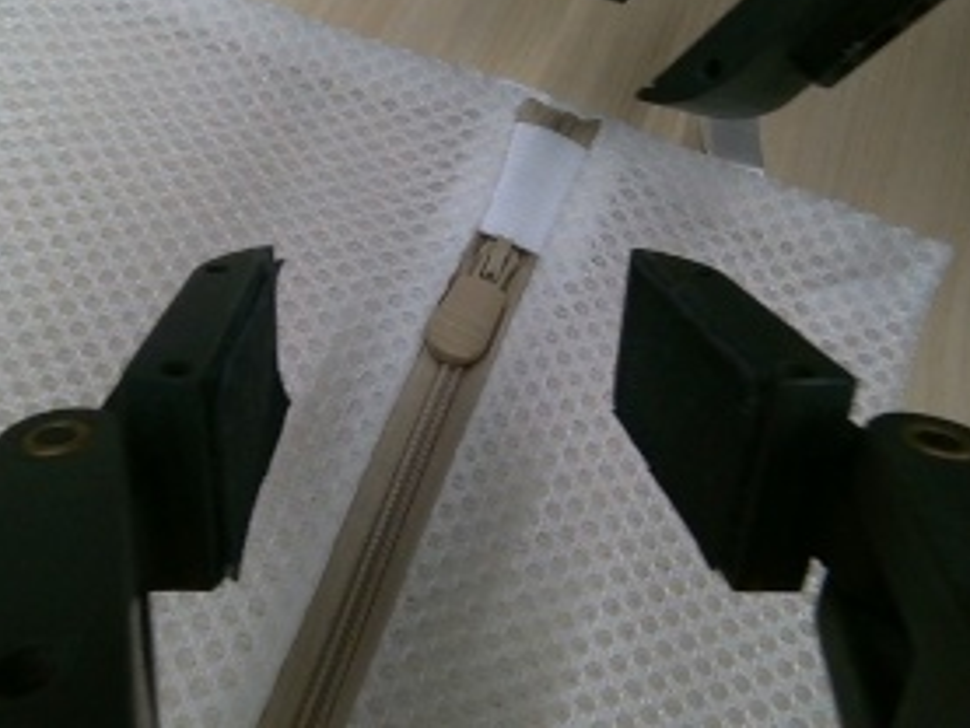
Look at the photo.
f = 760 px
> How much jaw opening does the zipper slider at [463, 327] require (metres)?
0.011 metres
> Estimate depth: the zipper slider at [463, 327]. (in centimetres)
13.6 centimetres
